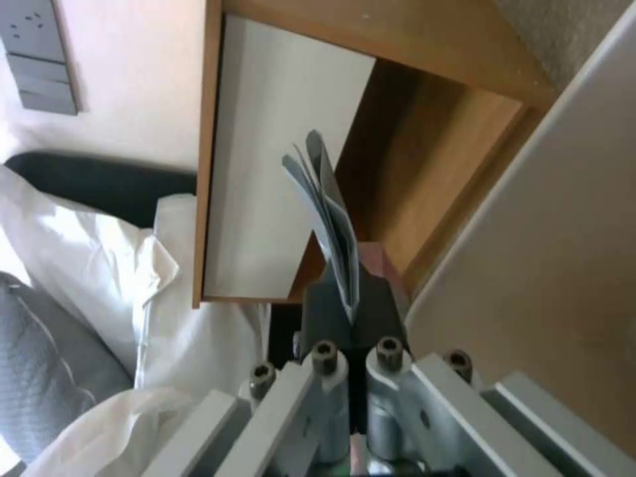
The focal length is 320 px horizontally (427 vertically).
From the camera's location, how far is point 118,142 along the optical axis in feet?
2.305

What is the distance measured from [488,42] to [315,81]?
0.891ft

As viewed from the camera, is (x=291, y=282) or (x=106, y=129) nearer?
(x=291, y=282)

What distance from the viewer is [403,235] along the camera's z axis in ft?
2.032

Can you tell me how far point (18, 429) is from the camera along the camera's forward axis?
55.2 cm

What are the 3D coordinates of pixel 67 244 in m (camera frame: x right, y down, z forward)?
(-0.510, 0.009, 0.645)

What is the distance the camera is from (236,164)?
370 mm

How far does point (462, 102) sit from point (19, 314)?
2.653 ft

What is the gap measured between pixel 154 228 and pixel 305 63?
1.688 ft

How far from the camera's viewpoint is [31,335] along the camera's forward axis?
571 millimetres

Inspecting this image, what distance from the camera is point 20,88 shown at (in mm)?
591

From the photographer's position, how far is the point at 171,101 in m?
0.666

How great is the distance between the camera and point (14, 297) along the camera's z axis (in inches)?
22.94

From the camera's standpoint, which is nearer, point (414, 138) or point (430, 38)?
point (430, 38)

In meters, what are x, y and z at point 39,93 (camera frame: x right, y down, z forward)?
(-0.529, -0.206, 0.602)

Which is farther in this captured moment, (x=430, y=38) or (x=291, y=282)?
(x=291, y=282)

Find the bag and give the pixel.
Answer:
(326,205)

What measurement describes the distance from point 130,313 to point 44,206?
24.4 cm
